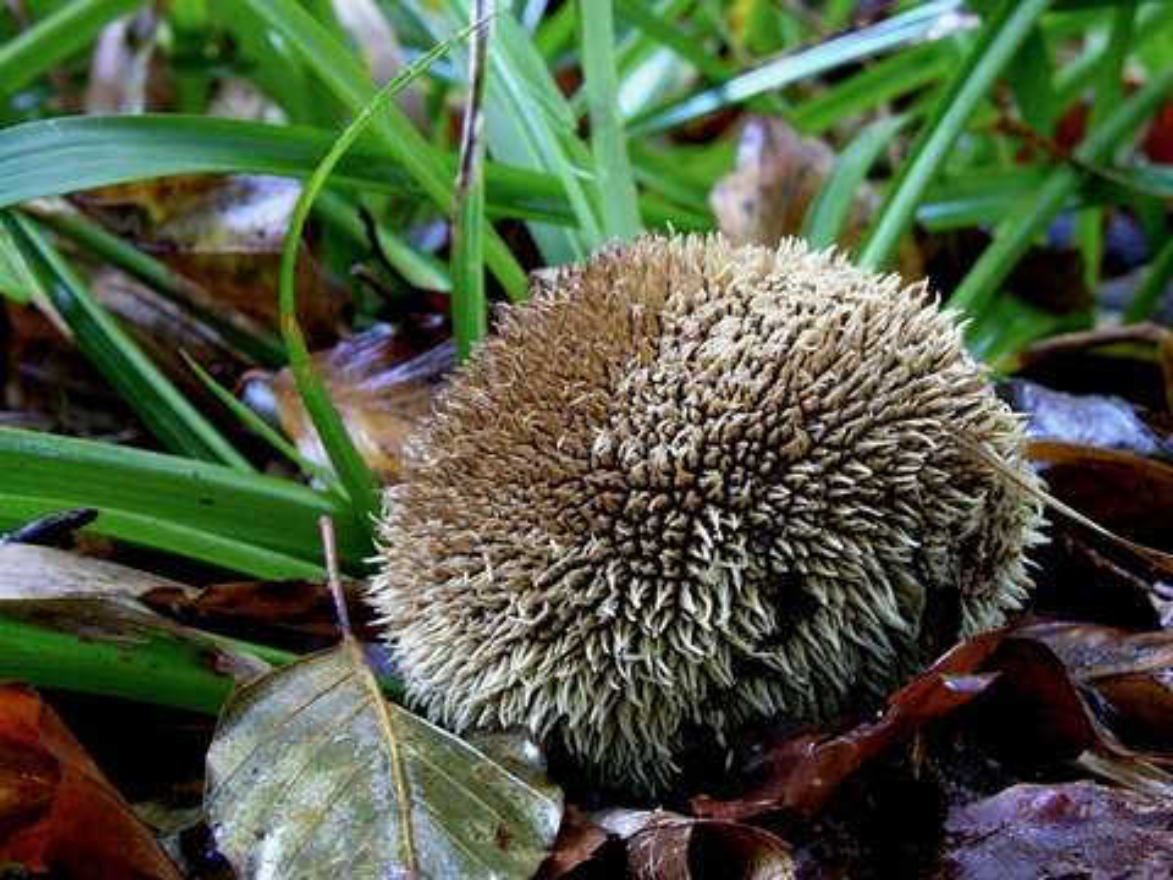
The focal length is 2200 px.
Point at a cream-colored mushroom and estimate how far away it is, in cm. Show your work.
Location: (700, 502)
Edge pixels: (377, 605), (1003, 404)
Apparent span = √((1003 - 377)² + (605 - 404)²) = 657 px
Physical span ≈ 4.7 cm
Depth = focal length · physical span / apparent span = 2200 · 4.7 / 657 = 15.7 cm
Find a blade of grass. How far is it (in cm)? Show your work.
Location: (289, 309)
Edge pixels: (372, 543), (387, 84)
Apparent span = √((387 - 372)² + (543 - 84)²) = 459 px
Physical span ≈ 3.7 cm
Depth = focal length · physical span / apparent span = 2200 · 3.7 / 459 = 17.7 cm
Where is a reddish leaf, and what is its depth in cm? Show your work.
Location: (854, 749)
Edge pixels: (700, 815), (1003, 636)
Apparent span = √((1003 - 700)² + (815 - 636)²) = 352 px
Physical span ≈ 2.4 cm
Depth = focal length · physical span / apparent span = 2200 · 2.4 / 352 = 15.0 cm
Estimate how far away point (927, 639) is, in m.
0.160
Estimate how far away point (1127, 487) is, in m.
0.189
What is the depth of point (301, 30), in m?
0.187
